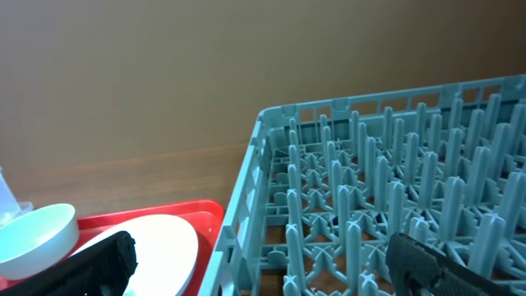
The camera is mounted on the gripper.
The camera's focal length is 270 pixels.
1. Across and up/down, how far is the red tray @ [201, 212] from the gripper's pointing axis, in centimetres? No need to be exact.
Left by 9 cm; down by 20 cm.
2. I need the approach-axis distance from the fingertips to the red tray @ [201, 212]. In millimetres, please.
Roughly 268 mm.
